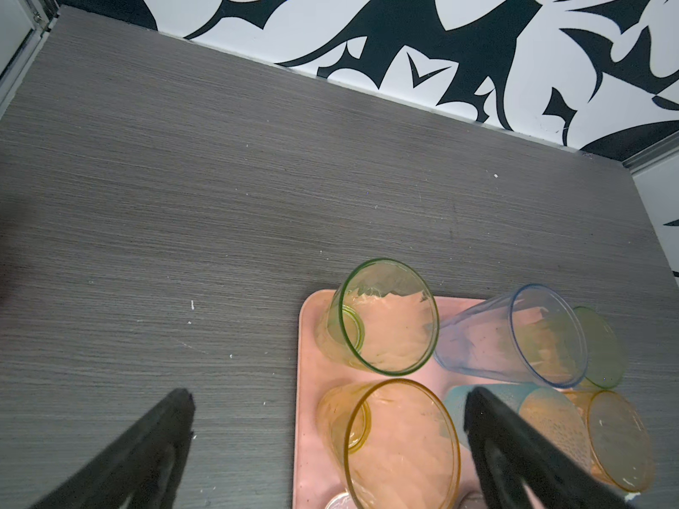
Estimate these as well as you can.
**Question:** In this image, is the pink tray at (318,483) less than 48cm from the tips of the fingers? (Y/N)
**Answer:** Y.

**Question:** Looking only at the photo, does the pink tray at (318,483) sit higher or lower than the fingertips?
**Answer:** Lower.

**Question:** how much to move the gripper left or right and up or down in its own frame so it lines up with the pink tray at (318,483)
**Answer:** 0.5cm left / 23.8cm down.

